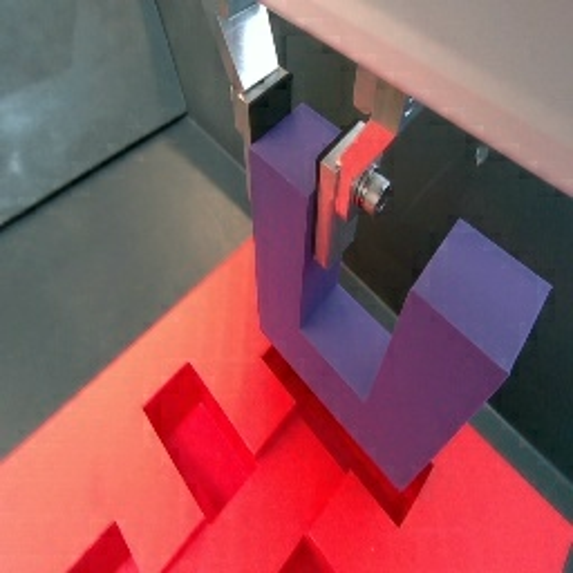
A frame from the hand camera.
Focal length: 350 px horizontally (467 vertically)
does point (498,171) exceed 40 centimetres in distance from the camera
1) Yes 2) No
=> 2
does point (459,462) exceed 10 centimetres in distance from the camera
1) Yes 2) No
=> 1
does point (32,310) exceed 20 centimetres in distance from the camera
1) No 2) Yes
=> 2
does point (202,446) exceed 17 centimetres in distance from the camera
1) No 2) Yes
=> 2
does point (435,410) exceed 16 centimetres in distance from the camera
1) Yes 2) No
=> 2
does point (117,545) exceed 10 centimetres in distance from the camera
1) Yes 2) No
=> 1
